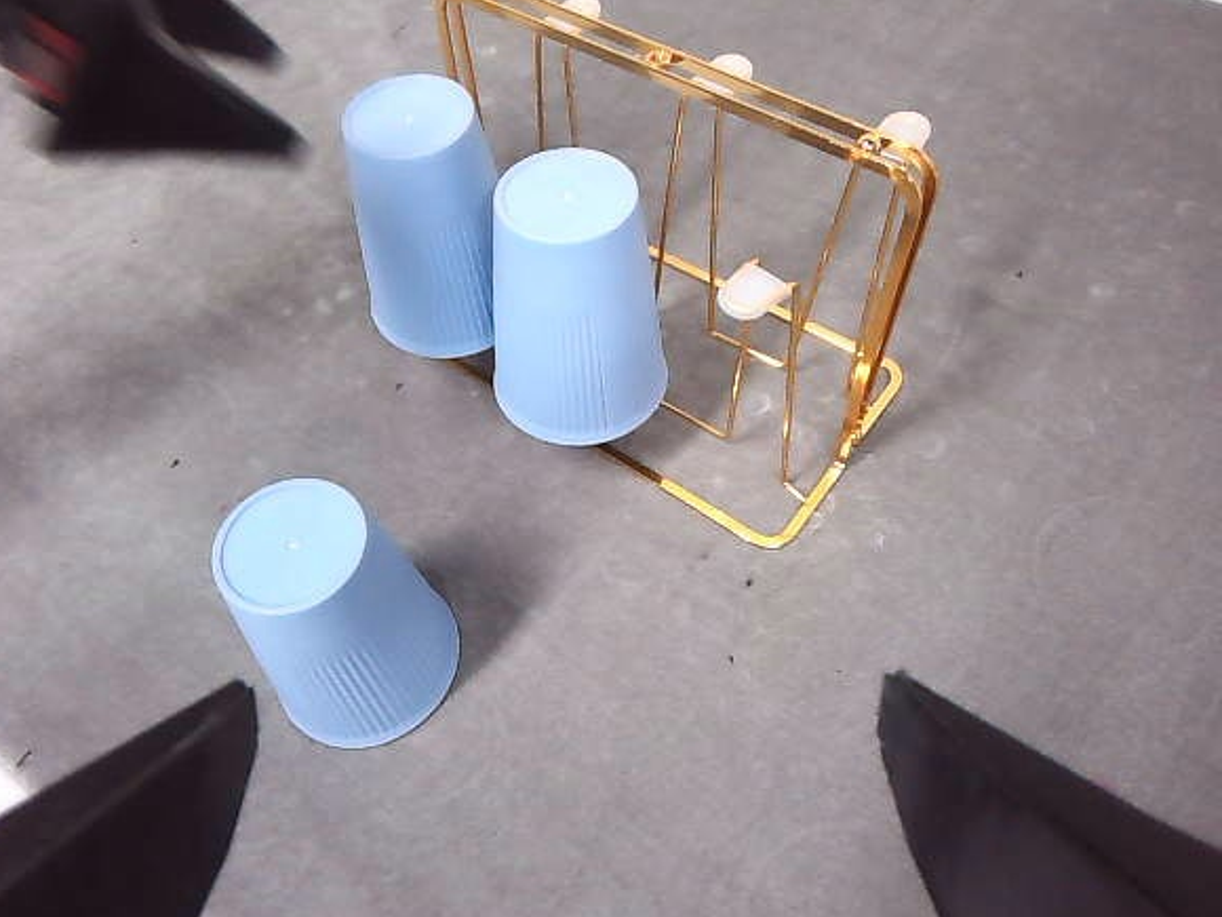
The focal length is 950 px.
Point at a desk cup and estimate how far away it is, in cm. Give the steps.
Pixel: (333, 618)
Endpoints: (255, 655), (413, 566)
Apparent span = √((413 - 255)² + (655 - 566)²) = 181 px
Physical span ≈ 6.7 cm
Distance = focal length × physical span / apparent span = 950 × 6.7 / 181 = 35.2 cm
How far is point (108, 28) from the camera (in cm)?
28.8
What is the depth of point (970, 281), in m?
0.517
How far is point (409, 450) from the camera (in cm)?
49.0
